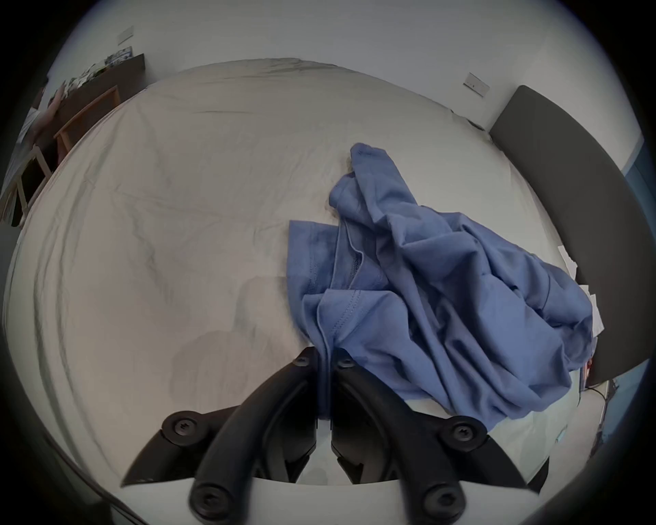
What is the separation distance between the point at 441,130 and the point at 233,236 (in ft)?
1.90

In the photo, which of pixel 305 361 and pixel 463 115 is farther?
pixel 463 115

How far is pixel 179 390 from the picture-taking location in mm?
80

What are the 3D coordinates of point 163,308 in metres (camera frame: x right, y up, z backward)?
(-0.112, -0.030, -0.100)

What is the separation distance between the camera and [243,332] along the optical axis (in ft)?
0.36

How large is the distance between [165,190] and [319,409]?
22.3 centimetres

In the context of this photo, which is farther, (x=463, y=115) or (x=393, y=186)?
(x=463, y=115)

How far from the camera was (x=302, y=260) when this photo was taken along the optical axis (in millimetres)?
133

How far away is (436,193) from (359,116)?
0.21 m

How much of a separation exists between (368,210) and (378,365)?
0.12 meters

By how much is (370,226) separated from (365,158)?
0.331 ft

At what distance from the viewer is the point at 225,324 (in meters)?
0.11

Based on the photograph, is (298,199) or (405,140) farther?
(405,140)

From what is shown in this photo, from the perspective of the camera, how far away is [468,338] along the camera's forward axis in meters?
0.12

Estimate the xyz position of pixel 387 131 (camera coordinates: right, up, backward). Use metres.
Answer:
(0.104, 0.234, -0.282)

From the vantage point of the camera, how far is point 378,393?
0.200ft

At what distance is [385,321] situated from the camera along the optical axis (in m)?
0.12

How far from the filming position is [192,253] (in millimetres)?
121

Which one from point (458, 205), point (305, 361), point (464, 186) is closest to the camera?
point (305, 361)

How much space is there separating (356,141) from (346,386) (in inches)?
11.00

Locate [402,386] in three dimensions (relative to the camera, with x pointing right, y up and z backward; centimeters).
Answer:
(5.2, -8.7, -11.4)

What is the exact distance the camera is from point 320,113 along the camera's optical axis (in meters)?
0.27

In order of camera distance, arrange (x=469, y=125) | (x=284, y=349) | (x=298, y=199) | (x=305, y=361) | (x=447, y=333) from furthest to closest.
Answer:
(x=469, y=125) → (x=298, y=199) → (x=447, y=333) → (x=284, y=349) → (x=305, y=361)
